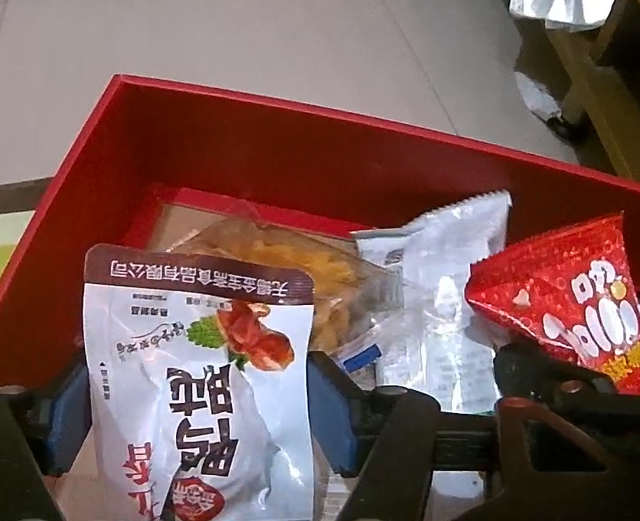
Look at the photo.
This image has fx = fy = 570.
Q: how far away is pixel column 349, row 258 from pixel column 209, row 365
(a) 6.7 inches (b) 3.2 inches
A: (b) 3.2 inches
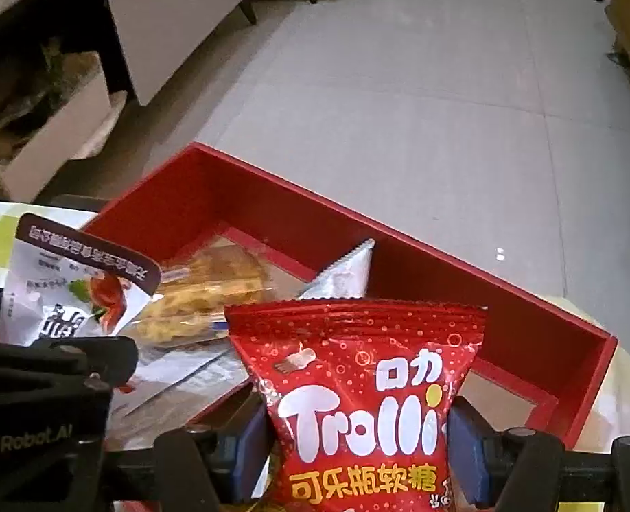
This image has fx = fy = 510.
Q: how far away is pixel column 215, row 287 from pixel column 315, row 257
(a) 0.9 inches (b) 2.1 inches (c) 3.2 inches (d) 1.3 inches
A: (c) 3.2 inches
